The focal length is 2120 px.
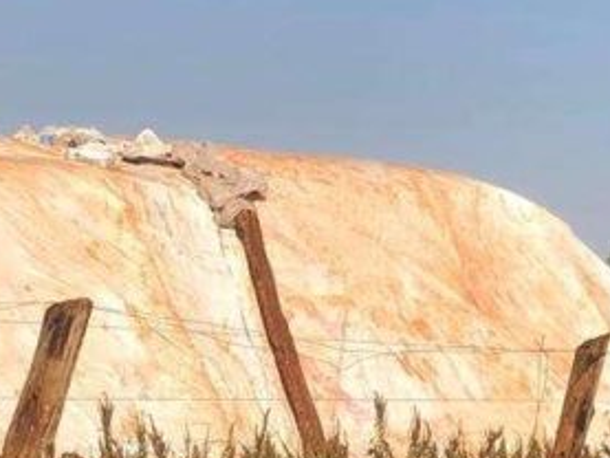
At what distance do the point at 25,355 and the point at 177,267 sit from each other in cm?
310

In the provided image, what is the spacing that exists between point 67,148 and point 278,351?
11.0 m

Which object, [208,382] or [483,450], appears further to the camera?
[208,382]

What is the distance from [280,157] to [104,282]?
18.6ft

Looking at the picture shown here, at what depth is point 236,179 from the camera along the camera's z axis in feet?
89.8

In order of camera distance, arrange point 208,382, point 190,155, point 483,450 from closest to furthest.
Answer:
point 483,450, point 208,382, point 190,155

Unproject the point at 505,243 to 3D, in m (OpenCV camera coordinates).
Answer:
(2.77, 0.19, 29.40)

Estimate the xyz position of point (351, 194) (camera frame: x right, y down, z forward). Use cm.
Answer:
(62, -45, 2841)

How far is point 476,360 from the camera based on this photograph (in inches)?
1020

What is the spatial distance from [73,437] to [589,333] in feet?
31.3

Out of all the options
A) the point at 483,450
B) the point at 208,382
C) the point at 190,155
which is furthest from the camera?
the point at 190,155

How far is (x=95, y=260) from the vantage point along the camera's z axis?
24.5 m

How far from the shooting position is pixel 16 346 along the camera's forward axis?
2259 centimetres

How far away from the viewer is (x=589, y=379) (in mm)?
11805

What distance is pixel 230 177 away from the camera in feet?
89.6

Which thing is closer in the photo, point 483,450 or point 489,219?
point 483,450

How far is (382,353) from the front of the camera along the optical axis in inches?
992

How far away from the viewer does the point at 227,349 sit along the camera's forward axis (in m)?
24.4

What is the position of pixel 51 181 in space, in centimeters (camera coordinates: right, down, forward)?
(-295, -55, 2532)

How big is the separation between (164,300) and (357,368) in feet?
7.76

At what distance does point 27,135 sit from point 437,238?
5.55 metres

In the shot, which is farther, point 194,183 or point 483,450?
point 194,183

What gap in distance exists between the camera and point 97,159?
26.8m
